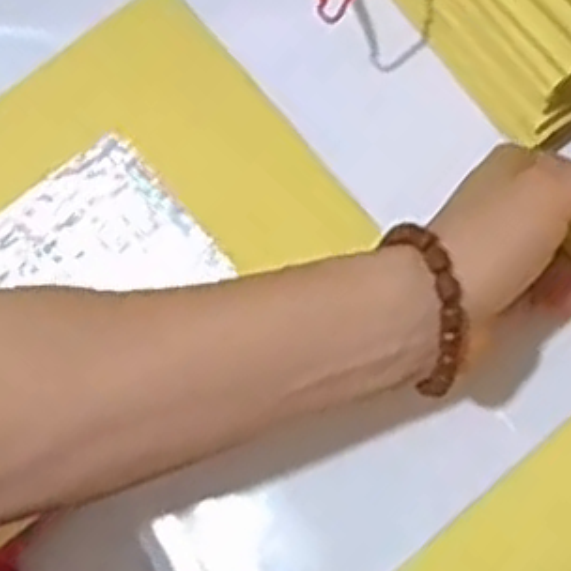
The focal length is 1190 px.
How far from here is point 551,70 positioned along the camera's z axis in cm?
45.3

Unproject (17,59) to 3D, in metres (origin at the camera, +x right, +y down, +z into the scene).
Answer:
(-0.127, -0.108, 0.577)

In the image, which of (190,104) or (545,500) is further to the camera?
(190,104)

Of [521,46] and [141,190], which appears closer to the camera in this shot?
[521,46]

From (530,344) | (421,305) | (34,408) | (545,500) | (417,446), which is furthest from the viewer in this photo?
(417,446)

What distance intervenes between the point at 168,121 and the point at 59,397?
0.233 meters

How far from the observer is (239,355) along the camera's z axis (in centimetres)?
36.9

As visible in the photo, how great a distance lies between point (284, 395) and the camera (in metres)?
0.383

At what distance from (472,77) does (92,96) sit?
0.174m

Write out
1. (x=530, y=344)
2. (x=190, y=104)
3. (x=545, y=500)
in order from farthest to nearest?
(x=190, y=104) → (x=530, y=344) → (x=545, y=500)

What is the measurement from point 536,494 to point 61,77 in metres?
0.281

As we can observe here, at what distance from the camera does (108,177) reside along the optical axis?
53.0 centimetres

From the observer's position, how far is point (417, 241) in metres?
0.393

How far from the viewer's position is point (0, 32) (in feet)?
1.874

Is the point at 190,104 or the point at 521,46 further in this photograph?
the point at 190,104

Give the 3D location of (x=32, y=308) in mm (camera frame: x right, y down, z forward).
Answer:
(-72, 6, 357)

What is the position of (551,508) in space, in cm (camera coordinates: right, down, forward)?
(9.5, 7.9, 42.8)

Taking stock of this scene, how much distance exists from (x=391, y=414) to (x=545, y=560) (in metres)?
0.106

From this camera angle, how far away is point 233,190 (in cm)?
56.5

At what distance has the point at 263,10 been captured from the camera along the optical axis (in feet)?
1.923

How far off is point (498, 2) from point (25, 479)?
25.4cm

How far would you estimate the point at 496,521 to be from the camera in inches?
17.02

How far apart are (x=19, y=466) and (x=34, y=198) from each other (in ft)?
0.657
